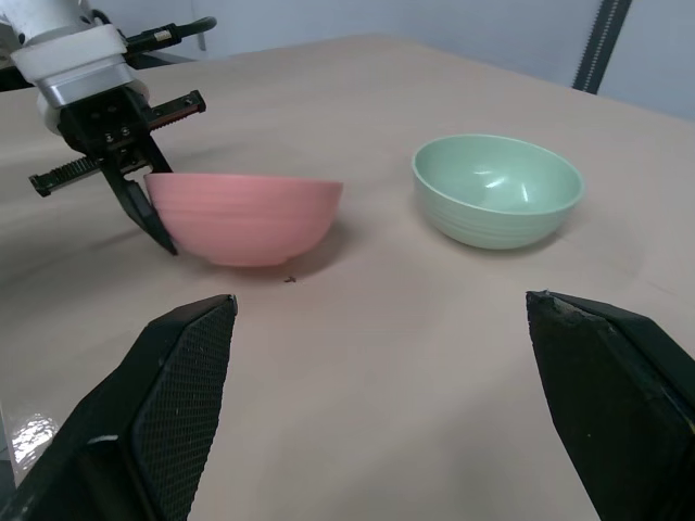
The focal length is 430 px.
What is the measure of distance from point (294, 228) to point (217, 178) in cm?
5.5

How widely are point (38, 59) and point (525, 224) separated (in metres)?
0.314

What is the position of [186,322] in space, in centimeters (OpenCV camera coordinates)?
(-2.8, 1.1, 7.6)

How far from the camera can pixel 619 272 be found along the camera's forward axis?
32.0 centimetres

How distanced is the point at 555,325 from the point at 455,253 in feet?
0.825

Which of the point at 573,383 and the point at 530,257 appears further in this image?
the point at 530,257

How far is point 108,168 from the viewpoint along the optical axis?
28.3 centimetres

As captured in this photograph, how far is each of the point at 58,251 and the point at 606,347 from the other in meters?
0.363

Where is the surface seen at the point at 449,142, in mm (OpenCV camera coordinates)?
(94, -103, 374)

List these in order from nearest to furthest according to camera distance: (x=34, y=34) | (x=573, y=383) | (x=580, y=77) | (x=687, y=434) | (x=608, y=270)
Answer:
(x=687, y=434)
(x=573, y=383)
(x=34, y=34)
(x=608, y=270)
(x=580, y=77)

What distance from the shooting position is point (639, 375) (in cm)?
6.3

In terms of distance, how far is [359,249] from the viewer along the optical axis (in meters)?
0.334

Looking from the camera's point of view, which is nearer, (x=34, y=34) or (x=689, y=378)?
(x=689, y=378)

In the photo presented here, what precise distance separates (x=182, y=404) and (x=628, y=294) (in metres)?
0.329

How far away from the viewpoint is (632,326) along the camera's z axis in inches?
2.80

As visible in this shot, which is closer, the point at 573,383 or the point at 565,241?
the point at 573,383

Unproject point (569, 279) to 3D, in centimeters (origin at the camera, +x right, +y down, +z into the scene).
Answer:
(16.8, 1.4, 31.3)

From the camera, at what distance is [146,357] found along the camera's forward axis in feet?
0.221

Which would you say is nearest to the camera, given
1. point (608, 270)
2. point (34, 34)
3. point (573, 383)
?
point (573, 383)

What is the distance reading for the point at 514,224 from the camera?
295 millimetres

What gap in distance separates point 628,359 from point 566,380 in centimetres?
1.7

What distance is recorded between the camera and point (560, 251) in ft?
1.107

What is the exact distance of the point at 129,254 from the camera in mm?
321
